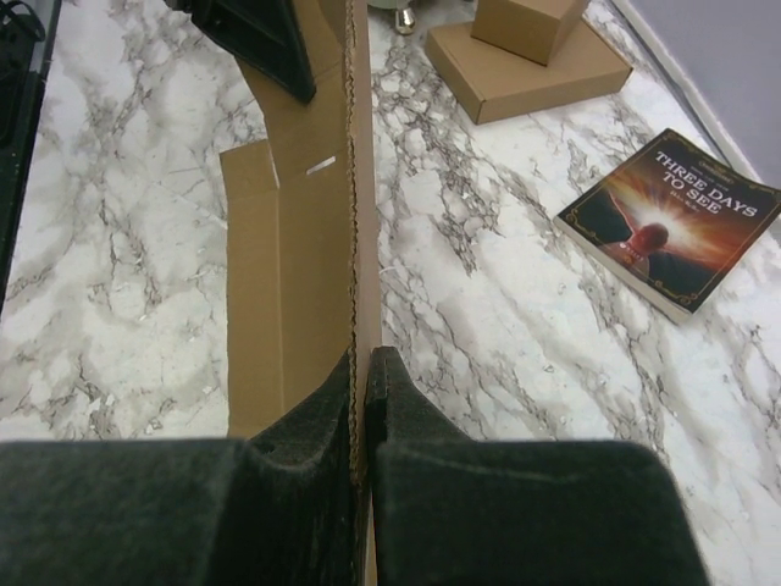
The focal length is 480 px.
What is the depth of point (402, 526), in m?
0.031
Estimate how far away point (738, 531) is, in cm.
33.8
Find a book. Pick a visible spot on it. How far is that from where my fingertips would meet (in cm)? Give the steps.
Where the fingertips would meet: pixel (370, 354), depth ≈ 14.9 cm
Book: pixel (671, 220), depth ≈ 46.3 cm
Ahead = object depth − fingertip depth = 46.3 − 14.9 = 31.4 cm
Right of the fingertips ≈ 27.8 cm
Down from the fingertips ≈ -9.1 cm
Straight-line distance = √(ahead² + right² + down²) = √(31.4² + 27.8² + (-9.1)²) = 42.9 cm
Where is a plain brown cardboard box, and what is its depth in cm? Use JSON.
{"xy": [497, 84], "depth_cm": 50.6}
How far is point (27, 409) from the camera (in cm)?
33.5
